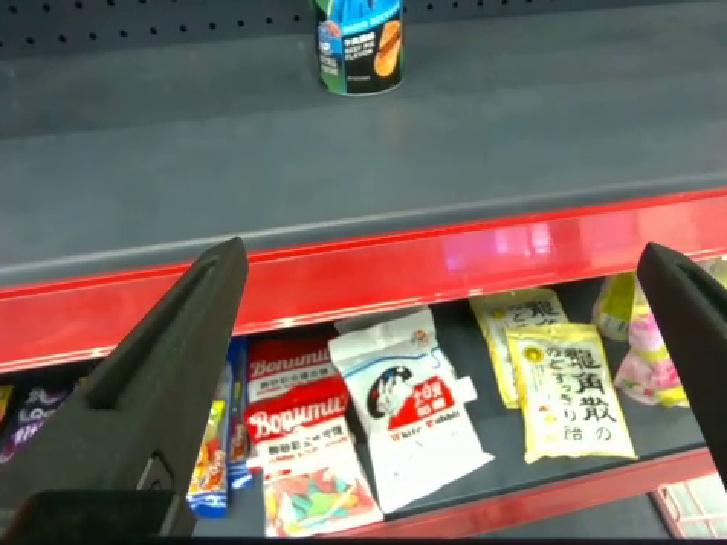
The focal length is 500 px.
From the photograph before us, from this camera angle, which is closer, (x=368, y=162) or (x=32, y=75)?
(x=368, y=162)

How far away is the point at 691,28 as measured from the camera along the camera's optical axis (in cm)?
44.3

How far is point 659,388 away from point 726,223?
41.5 cm

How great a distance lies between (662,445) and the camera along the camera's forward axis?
586mm

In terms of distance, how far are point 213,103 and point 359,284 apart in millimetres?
206

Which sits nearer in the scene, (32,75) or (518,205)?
(518,205)

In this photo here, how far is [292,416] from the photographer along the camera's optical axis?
1.977 ft

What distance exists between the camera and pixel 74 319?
0.822 feet

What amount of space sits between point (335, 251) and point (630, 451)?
518mm

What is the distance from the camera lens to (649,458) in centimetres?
57.6

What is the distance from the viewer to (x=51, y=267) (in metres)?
0.251

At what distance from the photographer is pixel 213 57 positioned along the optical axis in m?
0.444

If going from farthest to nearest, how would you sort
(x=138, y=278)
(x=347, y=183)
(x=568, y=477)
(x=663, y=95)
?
(x=568, y=477), (x=663, y=95), (x=347, y=183), (x=138, y=278)

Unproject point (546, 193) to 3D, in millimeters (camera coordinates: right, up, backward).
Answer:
(100, 43, -264)

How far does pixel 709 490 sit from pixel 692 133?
3.165 feet

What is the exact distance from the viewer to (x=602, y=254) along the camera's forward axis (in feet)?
0.876

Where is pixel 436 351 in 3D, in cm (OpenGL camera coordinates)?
(9.6, -10.3, -64.2)

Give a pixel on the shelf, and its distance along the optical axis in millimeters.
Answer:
(532,136), 313 millimeters
